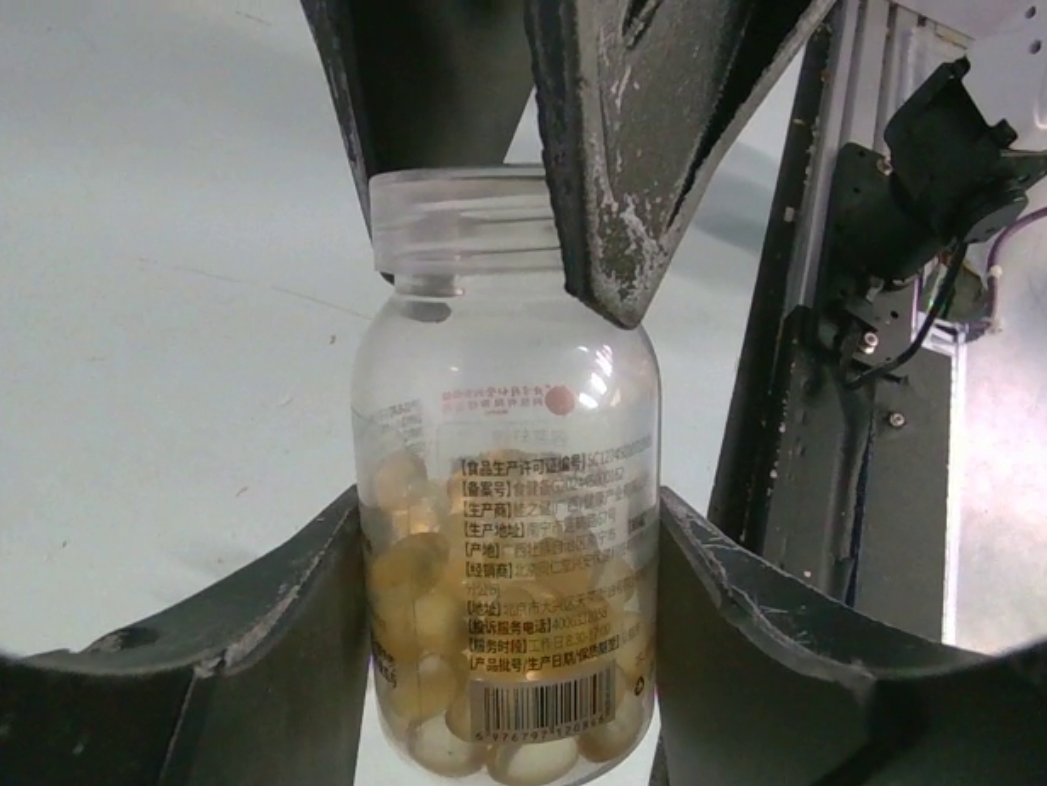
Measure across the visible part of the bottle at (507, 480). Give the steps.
True span ~ 4.7 cm
Endpoints: (359, 480), (656, 480)
Span in pixels = 656 - 359 = 297 px
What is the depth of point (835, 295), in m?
0.498
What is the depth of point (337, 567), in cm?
10.8
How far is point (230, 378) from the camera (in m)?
0.393
